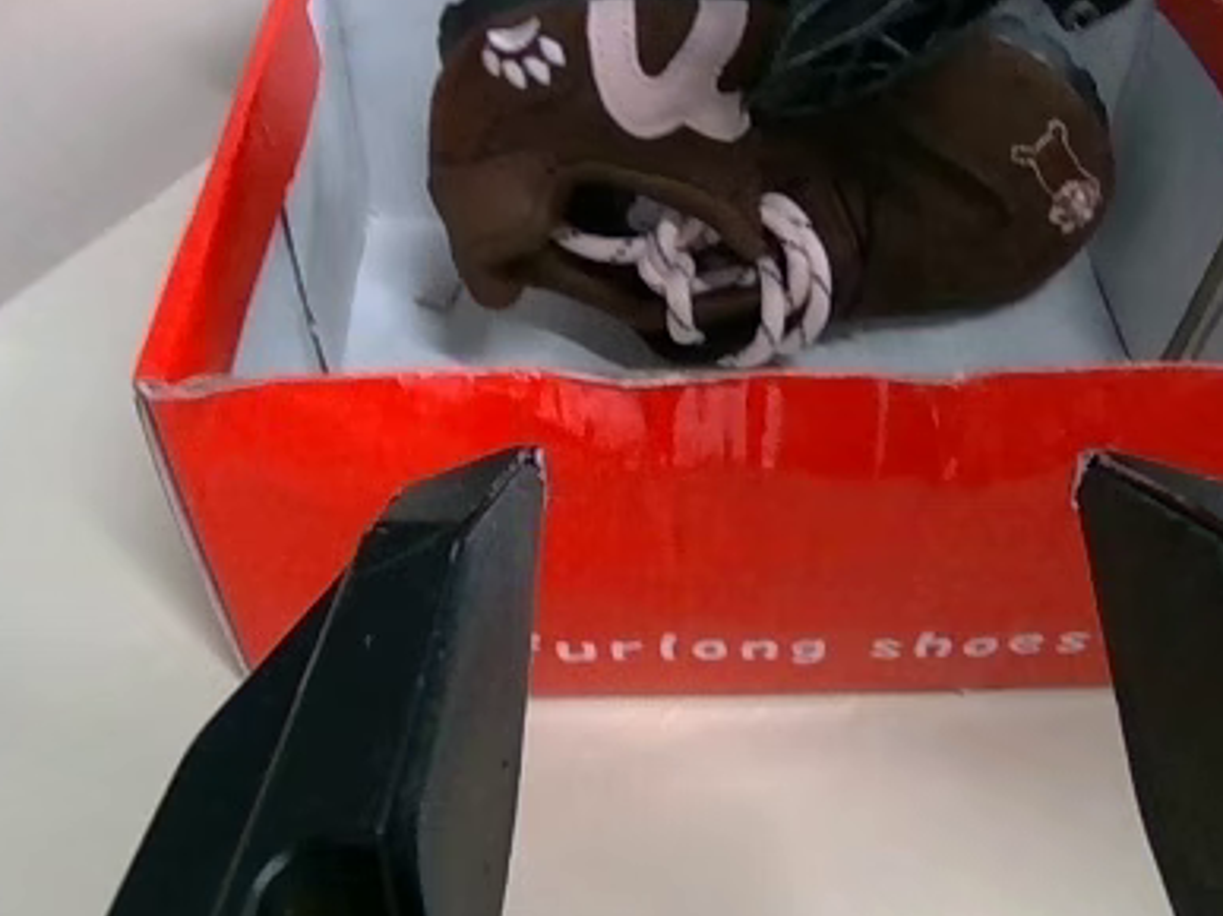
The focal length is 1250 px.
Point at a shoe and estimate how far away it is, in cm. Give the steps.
Position in the image: (608, 175)
Opposite edges: (431, 134), (1091, 228)
Size in pixels = √((1091 - 431)² + (228 - 134)²) = 667 px
True size ≈ 14.2 cm
Depth = focal length × true size / size in pixels = 1250 × 14.2 / 667 = 26.6 cm
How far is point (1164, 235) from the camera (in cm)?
27.4
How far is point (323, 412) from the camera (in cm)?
17.2
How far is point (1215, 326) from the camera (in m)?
0.252
